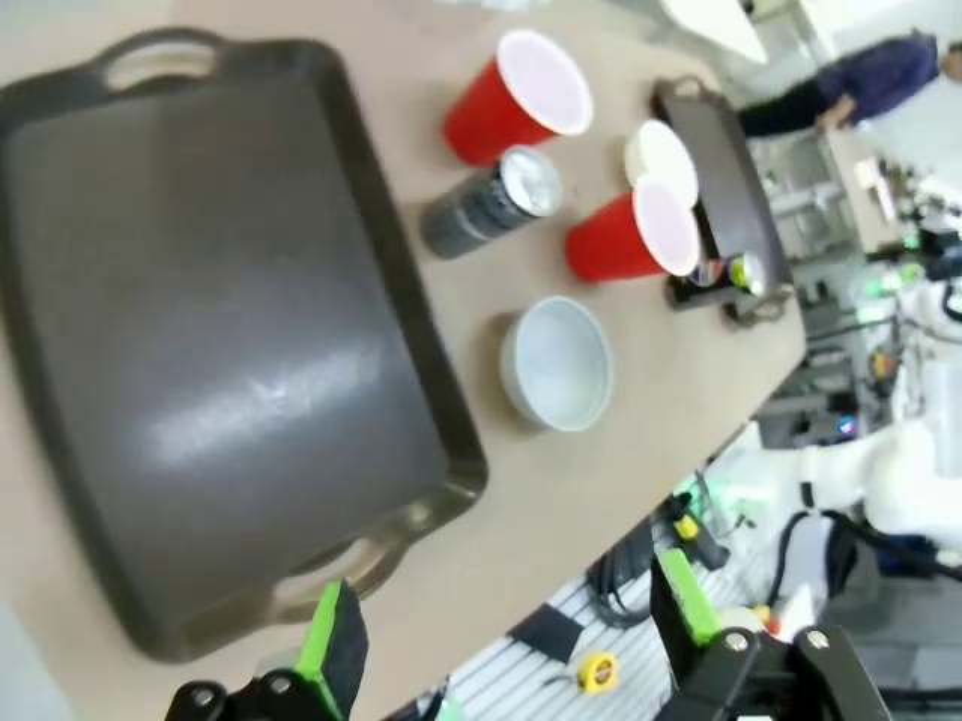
The span of the can @ 508,194 from edge to edge is fifty-one millimetres.
Measured in 3D, the distance from the white bowl @ 556,353 to the can @ 508,194 is one hundred eighty-eight millimetres.
